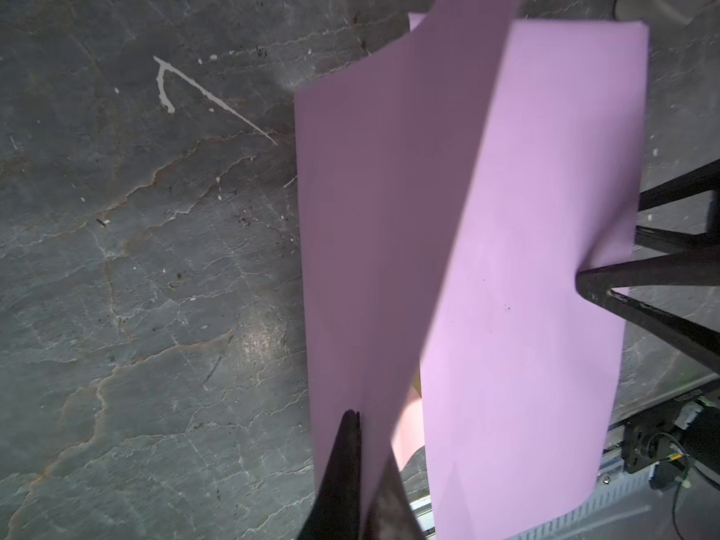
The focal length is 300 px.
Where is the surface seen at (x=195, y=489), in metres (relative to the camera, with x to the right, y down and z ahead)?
(-0.117, 0.146, 0.223)

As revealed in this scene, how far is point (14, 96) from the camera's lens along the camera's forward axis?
0.14m

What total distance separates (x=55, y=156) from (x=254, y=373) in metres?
0.16

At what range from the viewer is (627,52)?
13.7cm

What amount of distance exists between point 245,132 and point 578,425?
10.72 inches

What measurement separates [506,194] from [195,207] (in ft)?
0.55

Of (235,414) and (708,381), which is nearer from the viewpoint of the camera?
(235,414)

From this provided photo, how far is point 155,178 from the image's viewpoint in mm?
167

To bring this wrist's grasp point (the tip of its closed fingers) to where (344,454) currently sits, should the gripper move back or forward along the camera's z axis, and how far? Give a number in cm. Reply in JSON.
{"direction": "back", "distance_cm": 2.0}

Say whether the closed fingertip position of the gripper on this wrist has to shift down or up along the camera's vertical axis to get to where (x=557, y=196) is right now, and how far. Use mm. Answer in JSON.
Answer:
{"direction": "up", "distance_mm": 81}

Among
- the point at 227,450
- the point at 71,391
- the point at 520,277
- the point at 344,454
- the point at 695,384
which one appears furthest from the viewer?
the point at 695,384

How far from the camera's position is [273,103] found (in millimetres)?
173

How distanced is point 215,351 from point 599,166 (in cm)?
24.3

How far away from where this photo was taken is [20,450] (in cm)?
18.5

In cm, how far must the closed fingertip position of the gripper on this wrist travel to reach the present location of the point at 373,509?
3.4

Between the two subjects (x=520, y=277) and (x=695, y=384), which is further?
(x=695, y=384)

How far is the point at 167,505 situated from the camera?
0.722 ft

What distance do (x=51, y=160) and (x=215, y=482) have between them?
21.5 centimetres

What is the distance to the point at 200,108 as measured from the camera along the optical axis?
0.537 feet

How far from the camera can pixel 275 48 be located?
0.17 m

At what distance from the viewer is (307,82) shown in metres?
0.17

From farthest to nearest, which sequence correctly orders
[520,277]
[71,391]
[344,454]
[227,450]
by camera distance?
[227,450] > [71,391] > [520,277] > [344,454]

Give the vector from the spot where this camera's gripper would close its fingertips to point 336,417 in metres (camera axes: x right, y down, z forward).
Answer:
(-0.009, 0.006, 0.022)

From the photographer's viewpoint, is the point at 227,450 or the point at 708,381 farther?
the point at 708,381

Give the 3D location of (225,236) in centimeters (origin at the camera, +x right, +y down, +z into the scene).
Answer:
(-8.2, -1.9, 18.5)

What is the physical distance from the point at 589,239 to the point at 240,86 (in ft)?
0.69

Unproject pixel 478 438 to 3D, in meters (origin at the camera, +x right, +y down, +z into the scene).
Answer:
(0.067, 0.089, 0.174)
